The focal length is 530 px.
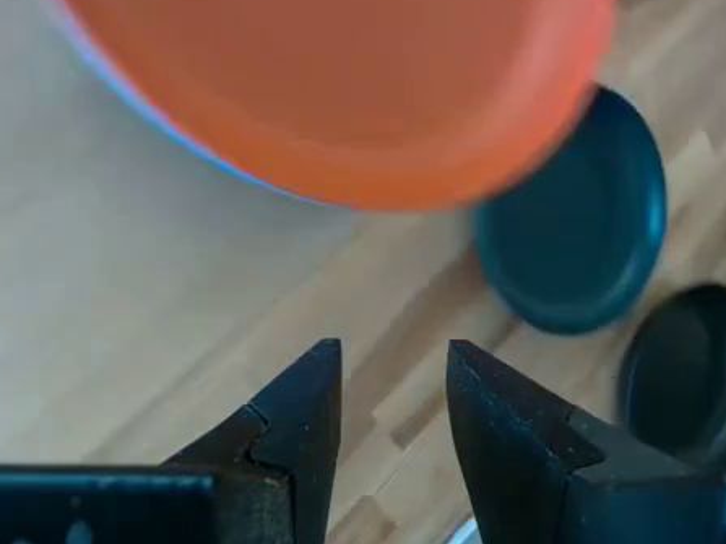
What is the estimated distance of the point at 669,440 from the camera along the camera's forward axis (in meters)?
0.522

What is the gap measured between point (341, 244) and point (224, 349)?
0.341ft

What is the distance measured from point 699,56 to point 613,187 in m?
0.179

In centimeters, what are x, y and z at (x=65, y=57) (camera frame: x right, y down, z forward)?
(-16.2, -11.7, 28.1)

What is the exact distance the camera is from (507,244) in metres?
0.406

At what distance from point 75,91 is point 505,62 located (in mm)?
230

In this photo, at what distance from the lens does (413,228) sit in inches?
15.11

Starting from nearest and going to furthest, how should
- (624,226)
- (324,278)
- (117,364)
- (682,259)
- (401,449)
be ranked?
(117,364) < (324,278) < (401,449) < (624,226) < (682,259)

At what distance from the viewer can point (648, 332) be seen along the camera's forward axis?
48.5cm

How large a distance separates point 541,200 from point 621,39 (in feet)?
0.558

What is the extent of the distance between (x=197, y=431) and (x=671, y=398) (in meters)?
0.452

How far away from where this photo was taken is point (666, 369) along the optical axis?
1.681 feet

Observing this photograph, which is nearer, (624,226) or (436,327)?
(436,327)

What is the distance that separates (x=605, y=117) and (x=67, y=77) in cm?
38.6

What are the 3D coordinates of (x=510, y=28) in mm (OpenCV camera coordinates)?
(55, -91, 196)

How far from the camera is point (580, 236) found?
441 millimetres

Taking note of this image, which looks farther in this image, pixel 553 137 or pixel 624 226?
pixel 624 226

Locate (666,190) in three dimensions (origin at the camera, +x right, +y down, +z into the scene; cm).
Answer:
(26.0, -7.0, 45.2)

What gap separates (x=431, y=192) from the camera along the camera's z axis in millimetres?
165

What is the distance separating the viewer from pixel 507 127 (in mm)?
184

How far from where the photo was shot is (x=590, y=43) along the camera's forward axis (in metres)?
0.188

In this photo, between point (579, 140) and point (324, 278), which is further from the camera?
point (579, 140)

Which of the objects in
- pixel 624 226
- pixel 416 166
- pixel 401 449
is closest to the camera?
pixel 416 166
